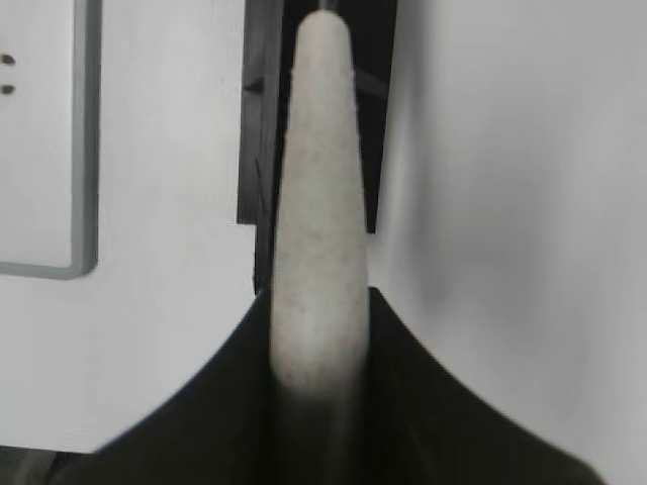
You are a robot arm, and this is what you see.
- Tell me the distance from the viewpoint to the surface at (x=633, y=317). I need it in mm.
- Close to 292 mm.
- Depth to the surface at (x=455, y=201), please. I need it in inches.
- It's roughly 11.0 in from the lens.
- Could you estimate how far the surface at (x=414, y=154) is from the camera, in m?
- Somewhere near 0.275 m.
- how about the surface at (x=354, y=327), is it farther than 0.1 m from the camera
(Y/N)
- N
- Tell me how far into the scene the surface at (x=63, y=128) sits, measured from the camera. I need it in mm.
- Around 270 mm.
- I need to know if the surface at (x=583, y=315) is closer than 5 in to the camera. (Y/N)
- N
